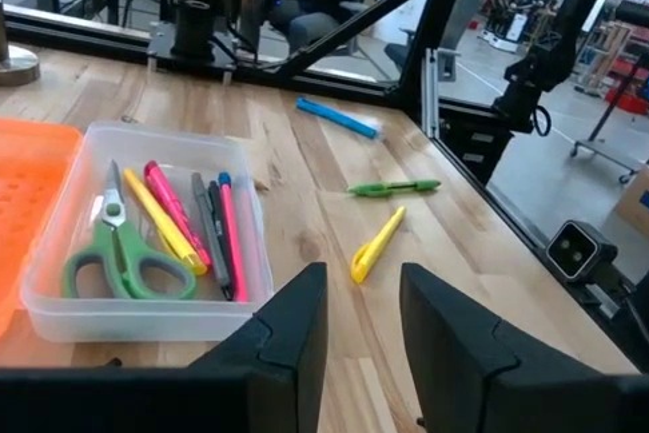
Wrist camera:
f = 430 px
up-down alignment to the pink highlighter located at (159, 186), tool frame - 4.6 centimetres down
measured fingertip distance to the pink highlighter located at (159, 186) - 28.9 centimetres
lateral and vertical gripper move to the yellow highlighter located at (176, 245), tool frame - 11.9 centimetres left, 7.1 centimetres down
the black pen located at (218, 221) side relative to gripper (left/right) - Left
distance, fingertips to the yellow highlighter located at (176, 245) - 22.8 centimetres
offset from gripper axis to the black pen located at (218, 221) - 10.1 centimetres left, 7.1 centimetres down
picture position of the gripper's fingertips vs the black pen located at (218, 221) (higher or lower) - Lower
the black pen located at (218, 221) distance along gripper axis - 22.7 centimetres
